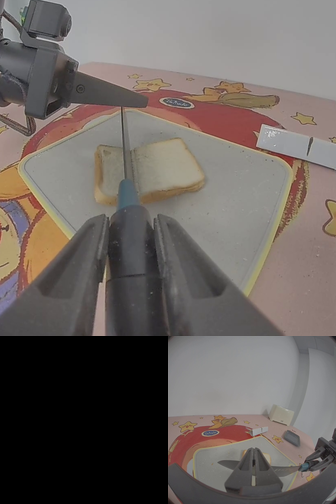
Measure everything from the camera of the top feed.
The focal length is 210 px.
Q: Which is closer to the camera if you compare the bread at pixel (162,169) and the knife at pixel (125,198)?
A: the knife
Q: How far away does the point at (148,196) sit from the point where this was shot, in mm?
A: 183 millimetres
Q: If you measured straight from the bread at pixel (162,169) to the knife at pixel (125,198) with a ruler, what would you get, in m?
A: 0.105 metres
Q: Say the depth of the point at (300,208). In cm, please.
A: 18.4 centimetres
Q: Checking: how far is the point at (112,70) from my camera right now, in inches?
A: 21.1 inches
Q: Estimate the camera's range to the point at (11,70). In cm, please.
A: 12.3 centimetres
